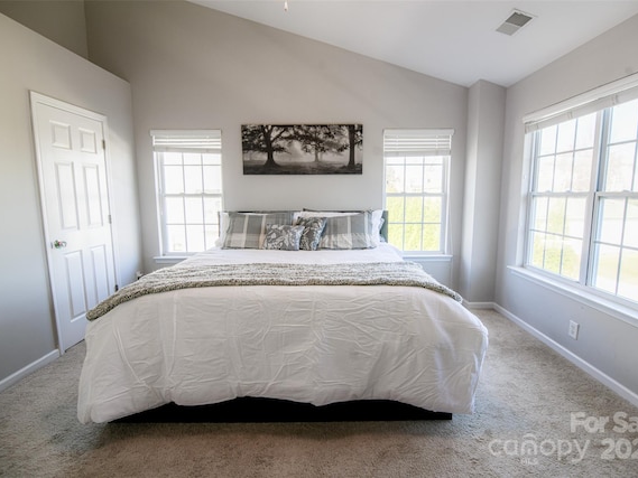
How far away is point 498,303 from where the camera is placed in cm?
347

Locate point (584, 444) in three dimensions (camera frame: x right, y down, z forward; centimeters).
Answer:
(138, 107, 162)

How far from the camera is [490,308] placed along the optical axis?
354 cm

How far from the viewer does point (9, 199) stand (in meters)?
2.24

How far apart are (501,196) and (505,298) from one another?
1.09 meters

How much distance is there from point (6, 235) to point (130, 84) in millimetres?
2174

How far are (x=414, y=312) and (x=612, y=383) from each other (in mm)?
1557

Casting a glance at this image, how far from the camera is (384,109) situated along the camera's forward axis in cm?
358

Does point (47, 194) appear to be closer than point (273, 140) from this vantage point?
Yes

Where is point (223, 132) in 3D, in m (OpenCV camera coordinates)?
(-1.07, -1.21, 3.65)

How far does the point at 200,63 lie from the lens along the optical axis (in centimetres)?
355

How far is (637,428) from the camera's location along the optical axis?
67.3 inches

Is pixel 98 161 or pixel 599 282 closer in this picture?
pixel 599 282

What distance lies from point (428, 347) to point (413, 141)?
2672 millimetres

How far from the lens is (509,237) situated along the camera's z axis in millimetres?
3246

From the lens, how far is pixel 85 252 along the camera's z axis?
116 inches

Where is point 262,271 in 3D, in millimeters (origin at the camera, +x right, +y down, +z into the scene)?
(-361, 211, 2089)

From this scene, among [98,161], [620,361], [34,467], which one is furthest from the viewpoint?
[98,161]

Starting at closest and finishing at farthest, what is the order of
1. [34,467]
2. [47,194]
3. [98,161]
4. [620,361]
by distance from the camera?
[34,467], [620,361], [47,194], [98,161]

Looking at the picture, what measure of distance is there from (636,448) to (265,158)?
3.64m

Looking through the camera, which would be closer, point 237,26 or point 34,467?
point 34,467

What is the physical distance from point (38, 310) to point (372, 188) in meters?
3.21

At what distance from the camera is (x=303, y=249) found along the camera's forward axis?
310 centimetres
